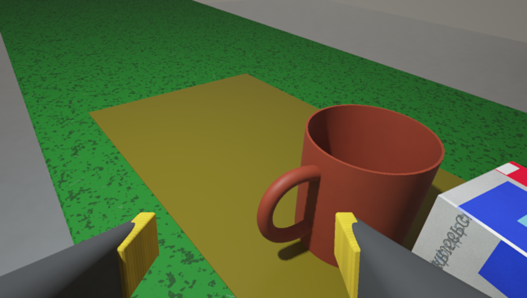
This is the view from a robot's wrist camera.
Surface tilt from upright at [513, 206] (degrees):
90
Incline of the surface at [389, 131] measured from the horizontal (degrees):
90
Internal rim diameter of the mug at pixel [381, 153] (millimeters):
84
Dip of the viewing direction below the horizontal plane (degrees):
34
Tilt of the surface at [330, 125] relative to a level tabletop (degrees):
89
